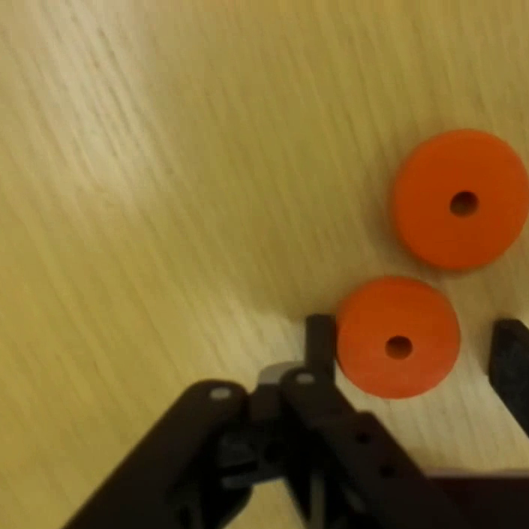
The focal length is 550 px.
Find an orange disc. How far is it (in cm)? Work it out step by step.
Location: (397, 350)
Edge pixels: (338, 337), (459, 337)
Apparent span = 459 - 338 = 121 px
True span ≈ 3.4 cm
Depth = focal length × true span / apparent span = 550 × 3.4 / 121 = 15.5 cm
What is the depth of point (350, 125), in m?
0.148
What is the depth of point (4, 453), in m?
0.184
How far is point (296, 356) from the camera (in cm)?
17.1
